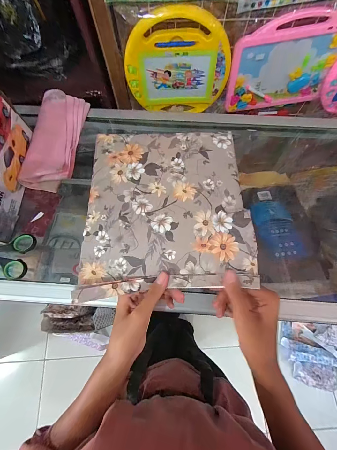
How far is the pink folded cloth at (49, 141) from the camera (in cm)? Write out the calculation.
Edge pixels: (70, 95), (40, 190)
True span ~ 19.2 cm
Span in the image = sqrt((70 - 40)**2 + (190 - 95)**2) = 100 px
Focal length ~ 210 px
Depth = focal length * true span / span in the image = 210 * 19.2 / 100 = 40.3 cm
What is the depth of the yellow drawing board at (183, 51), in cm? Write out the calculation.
Edge pixels: (187, 4), (187, 111)
True span ~ 29.5 cm
Span in the image = 111 - 4 = 107 px
Depth = focal length * true span / span in the image = 210 * 29.5 / 107 = 57.9 cm
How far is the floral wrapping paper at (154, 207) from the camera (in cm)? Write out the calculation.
Edge pixels: (81, 245), (257, 245)
True span ~ 24.4 cm
Span in the image = 257 - 81 = 176 px
Depth = focal length * true span / span in the image = 210 * 24.4 / 176 = 29.1 cm
